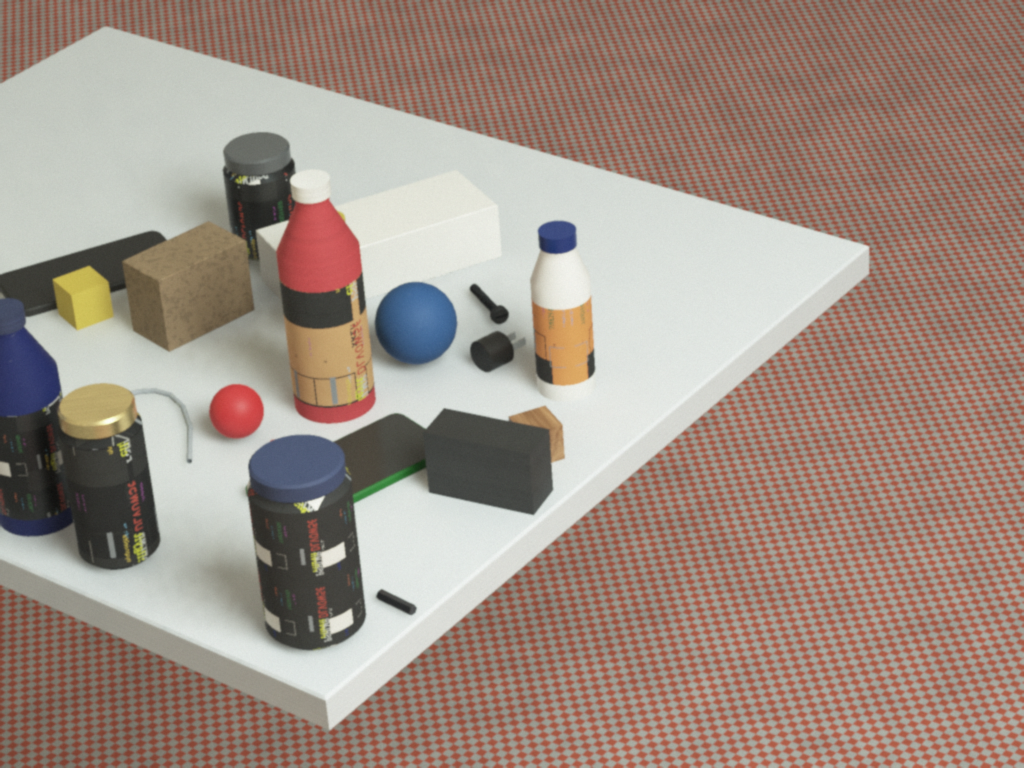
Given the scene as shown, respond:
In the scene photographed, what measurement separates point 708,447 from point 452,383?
1.21m

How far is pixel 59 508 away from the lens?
2150mm

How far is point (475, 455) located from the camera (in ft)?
6.99

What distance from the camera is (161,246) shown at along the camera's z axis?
237.9 centimetres

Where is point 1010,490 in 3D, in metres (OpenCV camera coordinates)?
(0.581, 0.124, 3.351)

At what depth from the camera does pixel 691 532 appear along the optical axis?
332.1cm

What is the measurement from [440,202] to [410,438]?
11.94 inches

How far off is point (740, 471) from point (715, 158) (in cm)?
79.5

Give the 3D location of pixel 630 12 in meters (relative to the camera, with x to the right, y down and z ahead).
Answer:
(0.186, -0.584, 4.521)

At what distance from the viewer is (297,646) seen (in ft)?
6.58

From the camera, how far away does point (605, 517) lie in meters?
3.36

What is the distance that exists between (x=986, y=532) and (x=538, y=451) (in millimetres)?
1279

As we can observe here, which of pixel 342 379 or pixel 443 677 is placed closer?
pixel 342 379

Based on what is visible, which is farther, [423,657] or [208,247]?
[423,657]

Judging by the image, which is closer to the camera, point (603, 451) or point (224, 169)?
point (603, 451)

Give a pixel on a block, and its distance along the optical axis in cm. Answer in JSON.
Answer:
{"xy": [488, 461], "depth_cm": 212.8}

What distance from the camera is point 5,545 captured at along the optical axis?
7.044 feet

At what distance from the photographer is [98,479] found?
206.2 centimetres
